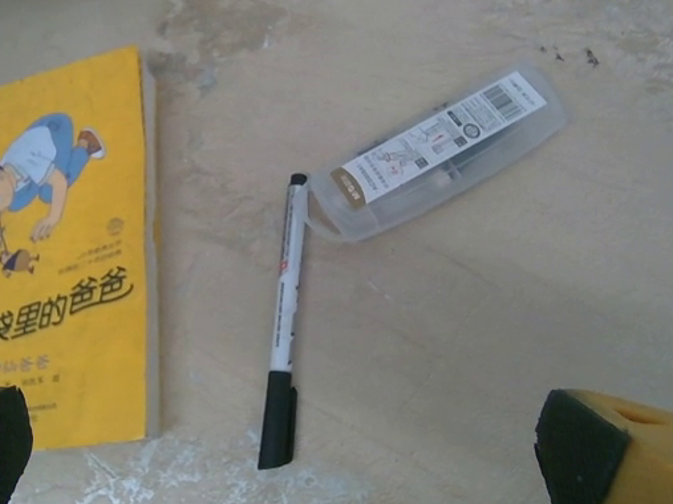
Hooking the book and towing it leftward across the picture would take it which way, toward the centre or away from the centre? Away from the centre
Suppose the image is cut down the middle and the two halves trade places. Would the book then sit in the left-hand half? No
